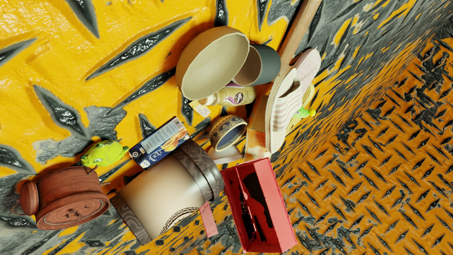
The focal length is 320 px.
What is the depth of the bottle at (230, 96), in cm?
73.4
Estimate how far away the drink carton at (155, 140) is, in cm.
72.3
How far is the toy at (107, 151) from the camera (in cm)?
61.4
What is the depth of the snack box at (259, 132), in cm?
97.5
